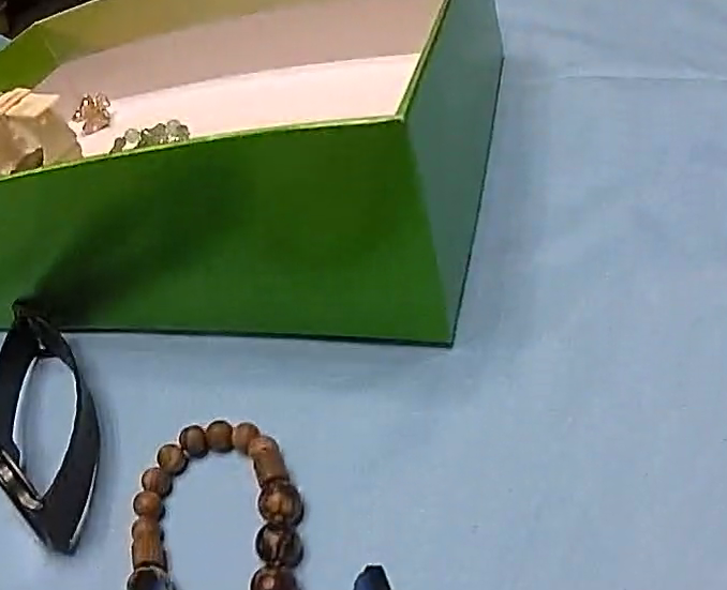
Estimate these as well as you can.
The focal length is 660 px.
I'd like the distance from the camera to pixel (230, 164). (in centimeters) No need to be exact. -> I'd say 16 centimeters.
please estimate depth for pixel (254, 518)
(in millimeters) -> Somewhere near 163 millimeters.
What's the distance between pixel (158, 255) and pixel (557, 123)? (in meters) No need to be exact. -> 0.17 meters or so.
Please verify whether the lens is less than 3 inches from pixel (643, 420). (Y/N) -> N
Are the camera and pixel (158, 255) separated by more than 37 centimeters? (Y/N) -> N
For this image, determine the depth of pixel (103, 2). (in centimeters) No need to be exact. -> The depth is 35 centimeters.
